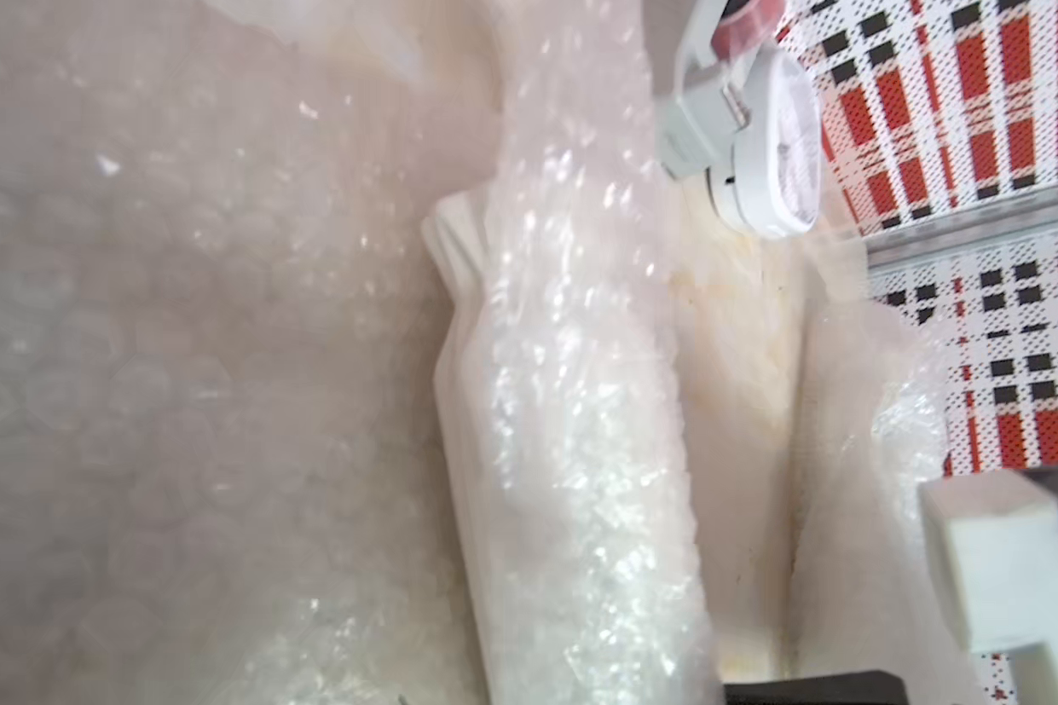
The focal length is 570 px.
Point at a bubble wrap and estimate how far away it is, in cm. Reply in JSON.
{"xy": [563, 412], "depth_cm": 13.5}
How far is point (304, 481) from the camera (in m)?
0.136
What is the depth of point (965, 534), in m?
0.116
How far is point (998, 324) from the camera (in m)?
0.666
